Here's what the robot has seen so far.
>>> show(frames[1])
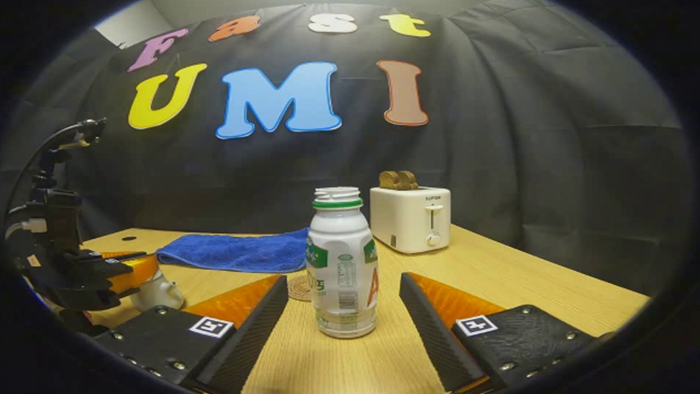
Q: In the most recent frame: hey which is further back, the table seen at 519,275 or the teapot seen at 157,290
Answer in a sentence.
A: Out of the table seen at 519,275 and the teapot seen at 157,290, the one further from the camera is the table.
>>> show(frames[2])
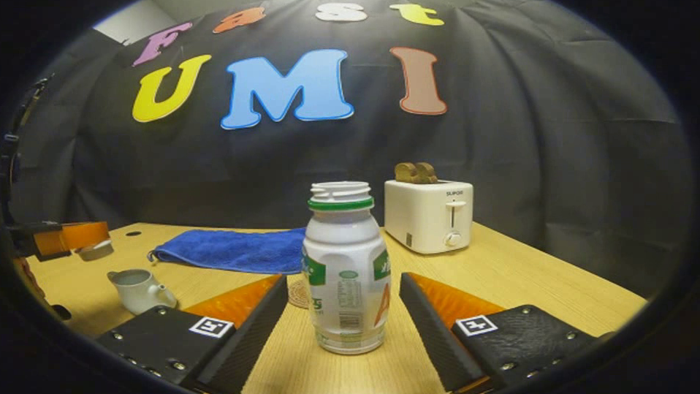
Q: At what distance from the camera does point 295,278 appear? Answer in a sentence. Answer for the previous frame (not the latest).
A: By my estimate, point 295,278 is 334 millimeters from the camera.
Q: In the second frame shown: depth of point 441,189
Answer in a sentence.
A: Looking through the camera, point 441,189 is about 366 millimeters away.
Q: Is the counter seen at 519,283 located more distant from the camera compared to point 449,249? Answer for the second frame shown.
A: No
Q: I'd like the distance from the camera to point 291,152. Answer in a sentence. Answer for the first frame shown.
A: Looking through the camera, point 291,152 is about 617 millimeters away.
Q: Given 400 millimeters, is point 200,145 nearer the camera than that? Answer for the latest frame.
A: No
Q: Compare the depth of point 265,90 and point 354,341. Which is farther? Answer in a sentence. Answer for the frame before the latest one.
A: Between point 265,90 and point 354,341, the greater distance from the camera belongs to point 265,90.
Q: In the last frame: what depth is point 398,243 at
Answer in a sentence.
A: Point 398,243 has a depth from the camera of 463 millimeters.
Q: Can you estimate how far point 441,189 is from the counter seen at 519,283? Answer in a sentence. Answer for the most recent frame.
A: A straight line from the counter seen at 519,283 to point 441,189 would be 205 millimeters long.
